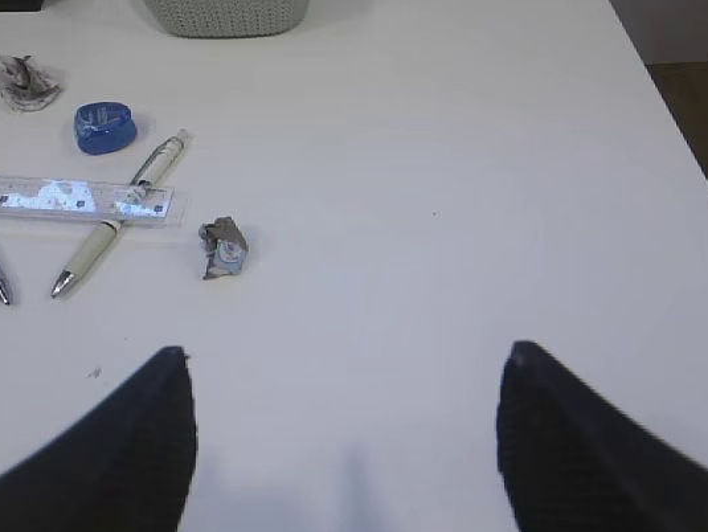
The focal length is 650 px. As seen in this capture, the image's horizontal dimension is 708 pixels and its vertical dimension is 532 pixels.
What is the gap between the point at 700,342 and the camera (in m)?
0.373

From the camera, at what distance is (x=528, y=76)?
50.5 centimetres

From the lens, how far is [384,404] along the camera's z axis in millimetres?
350

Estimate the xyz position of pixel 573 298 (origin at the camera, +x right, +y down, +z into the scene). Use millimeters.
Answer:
(130, 19, 389)

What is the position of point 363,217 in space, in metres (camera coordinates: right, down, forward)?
(0.006, -0.032, 0.422)

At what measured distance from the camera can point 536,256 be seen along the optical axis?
1.333 ft

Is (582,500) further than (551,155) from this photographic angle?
No

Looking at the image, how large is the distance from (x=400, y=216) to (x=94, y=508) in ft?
1.165

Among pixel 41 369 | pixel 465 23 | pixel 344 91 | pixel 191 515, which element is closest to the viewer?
pixel 191 515

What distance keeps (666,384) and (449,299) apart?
12.3cm

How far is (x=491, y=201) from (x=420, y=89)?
0.121 metres

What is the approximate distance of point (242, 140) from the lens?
1.518 ft

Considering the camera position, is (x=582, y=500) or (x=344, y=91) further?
(x=344, y=91)

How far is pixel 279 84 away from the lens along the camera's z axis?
499mm

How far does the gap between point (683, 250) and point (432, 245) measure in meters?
0.156

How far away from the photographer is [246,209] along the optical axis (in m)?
0.426

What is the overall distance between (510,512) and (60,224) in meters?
0.315

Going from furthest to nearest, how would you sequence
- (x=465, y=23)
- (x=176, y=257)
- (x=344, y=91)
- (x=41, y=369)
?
(x=465, y=23), (x=344, y=91), (x=176, y=257), (x=41, y=369)

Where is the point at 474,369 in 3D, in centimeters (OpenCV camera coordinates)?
(6.6, 5.7, 36.2)

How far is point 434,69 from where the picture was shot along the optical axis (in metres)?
0.509

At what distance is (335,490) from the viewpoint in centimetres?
32.5

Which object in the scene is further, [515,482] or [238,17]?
[238,17]

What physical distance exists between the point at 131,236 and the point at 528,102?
11.89 inches
